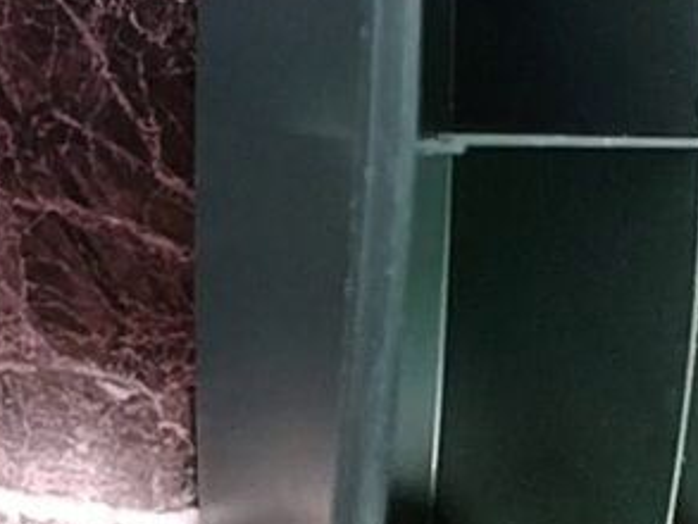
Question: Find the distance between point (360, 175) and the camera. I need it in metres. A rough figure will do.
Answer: around 0.07 metres

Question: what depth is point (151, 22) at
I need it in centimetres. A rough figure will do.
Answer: around 14 centimetres

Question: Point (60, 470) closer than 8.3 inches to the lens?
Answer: yes

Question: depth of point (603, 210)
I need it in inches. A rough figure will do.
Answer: around 5 inches

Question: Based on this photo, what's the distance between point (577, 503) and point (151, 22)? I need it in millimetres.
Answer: around 114 millimetres

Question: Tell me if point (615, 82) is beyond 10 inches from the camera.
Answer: no

